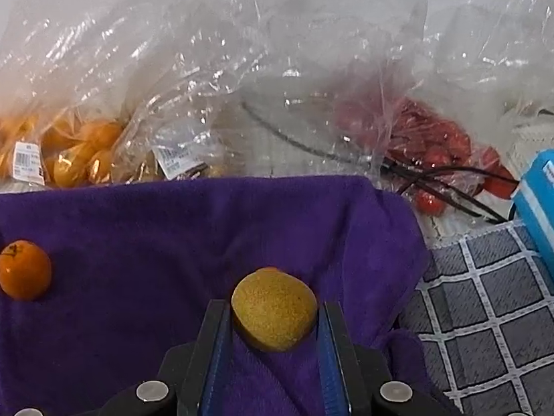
Operator: open gripper how much for the small yellowish round fruit @ column 275, row 310? Roughly is fine. Say it as you would aloud.
Robot: twenty-four millimetres
Operator: what is distance of the small yellowish round fruit @ column 275, row 310 to the camera
Roughly is fine. Say it as you would aloud.
Robot: one hundred eleven millimetres
